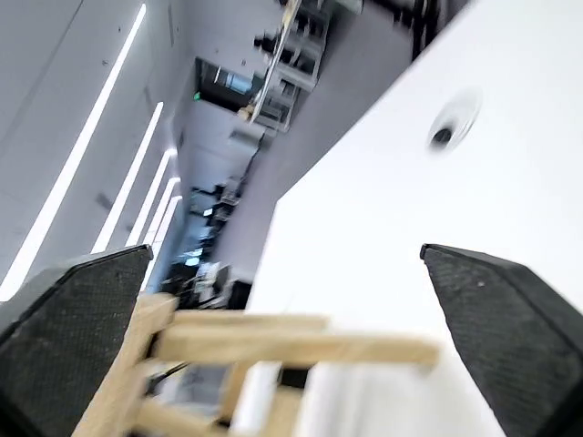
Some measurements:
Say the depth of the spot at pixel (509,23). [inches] 9.9
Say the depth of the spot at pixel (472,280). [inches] 2.8
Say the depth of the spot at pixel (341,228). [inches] 18.4
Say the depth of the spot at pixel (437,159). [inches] 11.8
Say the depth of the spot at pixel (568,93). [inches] 7.5
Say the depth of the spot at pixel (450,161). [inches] 11.1
